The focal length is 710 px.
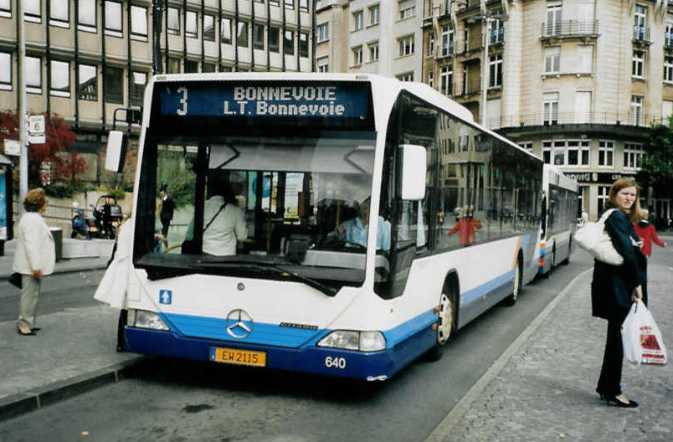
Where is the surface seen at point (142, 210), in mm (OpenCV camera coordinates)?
(-1733, -94, 6330)

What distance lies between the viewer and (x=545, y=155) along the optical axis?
2096 inches

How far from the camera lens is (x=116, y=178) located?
129 ft

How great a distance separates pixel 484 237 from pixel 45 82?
34927mm

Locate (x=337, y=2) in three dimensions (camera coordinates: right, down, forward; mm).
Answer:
(123, -21604, 69978)

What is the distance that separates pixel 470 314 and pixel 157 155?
15.5ft

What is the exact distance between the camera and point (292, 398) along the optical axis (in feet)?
20.3

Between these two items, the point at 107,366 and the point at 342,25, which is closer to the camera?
the point at 107,366

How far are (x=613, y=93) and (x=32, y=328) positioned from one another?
50.5 metres

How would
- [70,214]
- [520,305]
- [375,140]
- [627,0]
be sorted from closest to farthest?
[375,140] → [520,305] → [70,214] → [627,0]

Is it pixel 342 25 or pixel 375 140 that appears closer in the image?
pixel 375 140

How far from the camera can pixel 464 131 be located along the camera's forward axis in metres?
8.46

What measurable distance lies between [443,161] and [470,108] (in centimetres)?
5118

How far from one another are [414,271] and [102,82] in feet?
126

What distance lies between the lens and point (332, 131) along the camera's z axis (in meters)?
5.91

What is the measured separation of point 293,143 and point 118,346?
2.99m

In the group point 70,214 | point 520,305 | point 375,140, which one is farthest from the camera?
point 70,214

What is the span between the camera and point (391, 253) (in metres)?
5.91

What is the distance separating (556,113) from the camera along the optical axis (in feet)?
171

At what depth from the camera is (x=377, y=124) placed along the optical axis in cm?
581

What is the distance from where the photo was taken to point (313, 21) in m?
49.9

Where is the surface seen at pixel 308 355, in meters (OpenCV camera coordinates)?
(-0.23, 1.09, 5.76)
